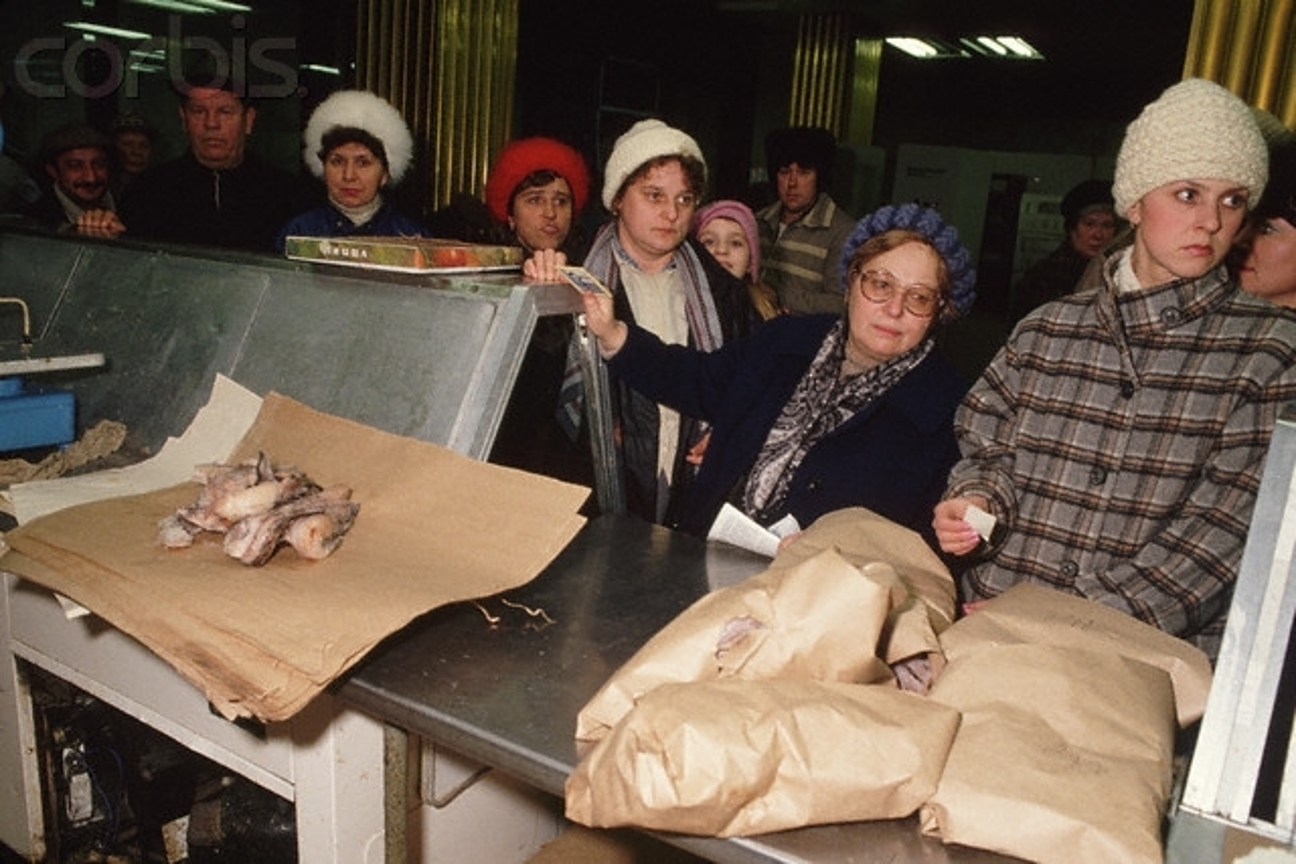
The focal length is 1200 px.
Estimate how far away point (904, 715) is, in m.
1.268
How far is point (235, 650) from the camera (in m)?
1.391
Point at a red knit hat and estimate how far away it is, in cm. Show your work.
Position in the image: (529, 164)
Edge pixels: (487, 181), (584, 162)
Apparent span = sqrt((584 - 487)**2 + (181 - 162)**2) = 99 px
Actual span ~ 25.5 cm
Depth = focal length * actual span / apparent span = 1200 * 25.5 / 99 = 309.1 cm
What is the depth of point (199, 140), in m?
3.076
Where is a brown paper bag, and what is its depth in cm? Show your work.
Position in the image: (762, 759)
Edge pixels: (568, 780), (952, 735)
Apparent span = sqrt((952 - 568)**2 + (780 - 735)**2) = 387 px
Actual span ~ 39.9 cm
Depth = focal length * actual span / apparent span = 1200 * 39.9 / 387 = 123.7 cm
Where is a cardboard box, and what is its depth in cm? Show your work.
Position in the image: (406, 253)
Edge pixels: (286, 247), (521, 260)
Apparent span = sqrt((521 - 286)**2 + (260 - 247)**2) = 235 px
Actual span ~ 40.1 cm
Depth = focal length * actual span / apparent span = 1200 * 40.1 / 235 = 204.8 cm
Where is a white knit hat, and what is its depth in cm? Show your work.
Position in the image: (1191, 144)
Edge pixels: (1116, 160), (1258, 128)
Apparent span = sqrt((1258 - 1116)**2 + (160 - 128)**2) = 146 px
Actual span ~ 22.1 cm
Depth = focal length * actual span / apparent span = 1200 * 22.1 / 146 = 181.6 cm
